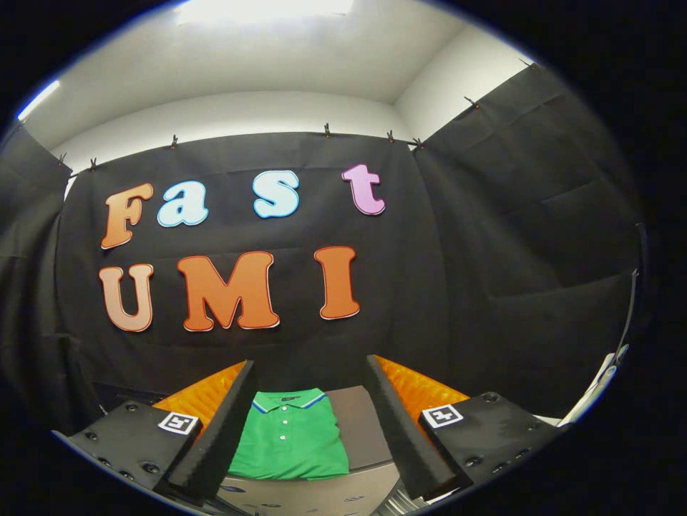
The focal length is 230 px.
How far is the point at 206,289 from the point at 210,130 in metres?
1.30

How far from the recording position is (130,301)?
1.983 feet

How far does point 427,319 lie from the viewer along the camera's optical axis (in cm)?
94.1

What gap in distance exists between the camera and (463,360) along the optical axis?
2.815 ft

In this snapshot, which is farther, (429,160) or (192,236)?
(429,160)

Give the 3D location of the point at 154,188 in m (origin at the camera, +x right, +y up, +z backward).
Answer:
(-0.797, 0.367, -0.727)

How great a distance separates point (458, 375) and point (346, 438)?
0.80m

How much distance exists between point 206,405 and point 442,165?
1.22 meters

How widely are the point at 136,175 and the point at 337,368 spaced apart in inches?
52.14

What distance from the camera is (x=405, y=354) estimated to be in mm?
888

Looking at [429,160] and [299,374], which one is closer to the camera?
[299,374]

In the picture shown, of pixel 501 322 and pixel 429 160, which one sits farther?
pixel 429 160

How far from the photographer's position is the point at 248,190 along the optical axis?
85.1 cm

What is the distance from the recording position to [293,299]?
80.8 centimetres

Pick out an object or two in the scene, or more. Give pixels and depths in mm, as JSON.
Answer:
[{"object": "folded green polo shirt", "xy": [291, 437], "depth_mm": 278}]

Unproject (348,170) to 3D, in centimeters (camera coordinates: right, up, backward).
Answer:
(3.6, 45.8, -100.5)

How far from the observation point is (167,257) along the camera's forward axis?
0.69m

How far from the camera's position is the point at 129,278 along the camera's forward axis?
620 millimetres
